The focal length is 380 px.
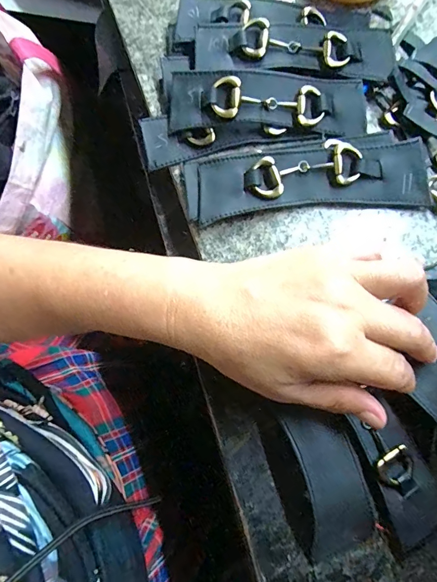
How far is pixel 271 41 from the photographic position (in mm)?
256

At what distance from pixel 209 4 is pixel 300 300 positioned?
226 millimetres

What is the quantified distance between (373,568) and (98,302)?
0.227 meters

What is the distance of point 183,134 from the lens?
10.21 inches

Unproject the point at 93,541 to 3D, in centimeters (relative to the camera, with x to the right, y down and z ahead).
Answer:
(-8.4, 16.9, 25.8)

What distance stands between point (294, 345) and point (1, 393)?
25.8 centimetres

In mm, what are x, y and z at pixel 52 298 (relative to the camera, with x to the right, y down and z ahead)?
(-97, 4, 223)

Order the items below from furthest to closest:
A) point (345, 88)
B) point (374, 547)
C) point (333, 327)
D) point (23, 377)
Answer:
point (23, 377) > point (345, 88) > point (374, 547) > point (333, 327)

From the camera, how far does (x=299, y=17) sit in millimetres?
268

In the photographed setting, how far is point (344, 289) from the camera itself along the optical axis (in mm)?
191

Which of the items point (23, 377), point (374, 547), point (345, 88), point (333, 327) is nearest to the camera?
point (333, 327)

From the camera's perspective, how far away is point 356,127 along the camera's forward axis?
0.260m

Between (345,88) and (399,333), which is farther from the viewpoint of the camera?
(345,88)

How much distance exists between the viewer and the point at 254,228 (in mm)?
255

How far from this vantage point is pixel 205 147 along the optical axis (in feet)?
0.856

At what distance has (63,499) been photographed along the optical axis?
0.854ft

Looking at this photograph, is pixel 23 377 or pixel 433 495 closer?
pixel 433 495

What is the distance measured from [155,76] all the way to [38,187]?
167mm

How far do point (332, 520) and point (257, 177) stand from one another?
21.2 cm

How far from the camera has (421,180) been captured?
25.2cm

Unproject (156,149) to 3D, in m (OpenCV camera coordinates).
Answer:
(-0.042, -0.096, 0.260)

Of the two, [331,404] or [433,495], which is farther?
[433,495]

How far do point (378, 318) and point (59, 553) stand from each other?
0.241 metres
